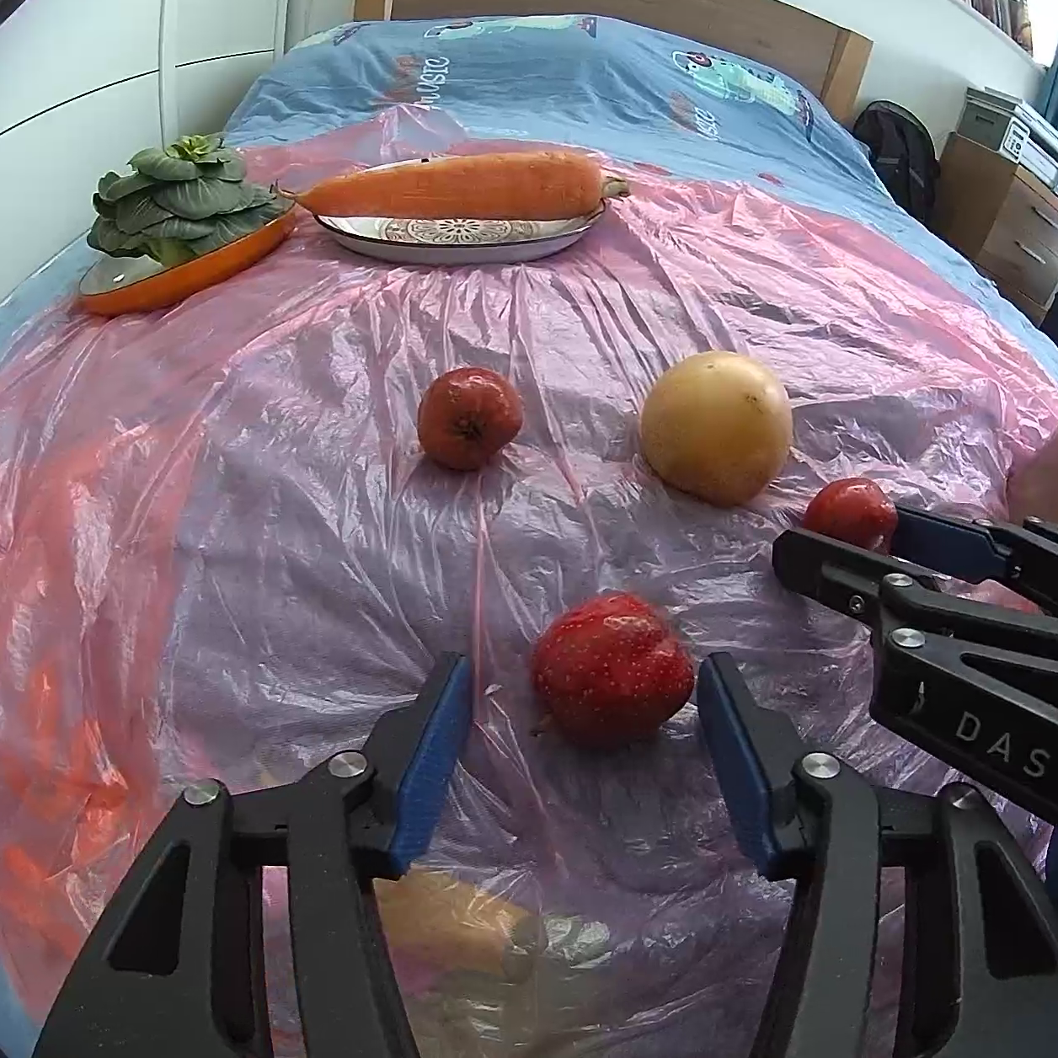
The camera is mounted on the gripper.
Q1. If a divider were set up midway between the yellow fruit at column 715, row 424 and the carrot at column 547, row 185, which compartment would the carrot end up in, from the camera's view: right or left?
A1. left

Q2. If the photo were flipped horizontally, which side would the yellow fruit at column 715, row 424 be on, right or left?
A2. left

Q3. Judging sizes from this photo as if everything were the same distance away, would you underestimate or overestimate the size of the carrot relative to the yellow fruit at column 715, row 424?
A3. underestimate

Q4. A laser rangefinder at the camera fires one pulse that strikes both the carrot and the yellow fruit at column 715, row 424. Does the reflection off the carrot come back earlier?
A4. no

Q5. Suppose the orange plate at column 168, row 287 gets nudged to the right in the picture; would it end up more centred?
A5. yes

